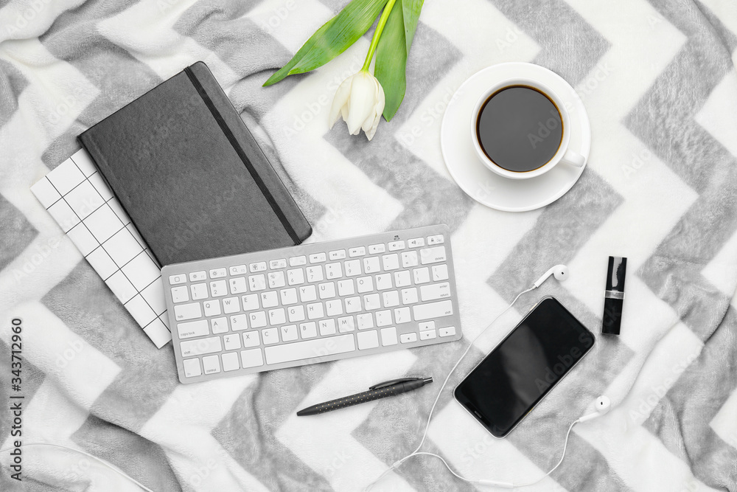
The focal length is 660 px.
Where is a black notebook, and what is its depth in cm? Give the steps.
Position in the image: (194, 174)
Endpoints: (119, 110), (278, 247)
Size in pixels = √((278 − 119)² + (247 − 110)²) = 210 px
Actual size ≈ 20.6 cm
Depth = focal length × actual size / size in pixels = 660 × 20.6 / 210 = 64.7 cm
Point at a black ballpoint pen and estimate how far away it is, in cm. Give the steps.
Position in the image: (368, 395)
Endpoints: (297, 414), (431, 378)
Size in pixels = √((431 − 297)² + (414 − 378)²) = 139 px
Actual size ≈ 13.6 cm
Depth = focal length × actual size / size in pixels = 660 × 13.6 / 139 = 64.6 cm
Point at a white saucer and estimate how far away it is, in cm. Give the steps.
Position in the image: (486, 177)
Endpoints: (450, 100), (570, 187)
Size in pixels = √((570 − 450)² + (187 − 100)²) = 148 px
Actual size ≈ 14.3 cm
Depth = focal length × actual size / size in pixels = 660 × 14.3 / 148 = 63.8 cm
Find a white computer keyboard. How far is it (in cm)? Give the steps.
Position in the image: (312, 302)
Endpoints: (170, 324), (453, 280)
Size in pixels = √((453 − 170)² + (324 − 280)²) = 286 px
Actual size ≈ 28.1 cm
Depth = focal length × actual size / size in pixels = 660 × 28.1 / 286 = 64.8 cm
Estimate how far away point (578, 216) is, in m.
0.653
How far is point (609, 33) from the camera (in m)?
0.650
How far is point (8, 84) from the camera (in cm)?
64.4
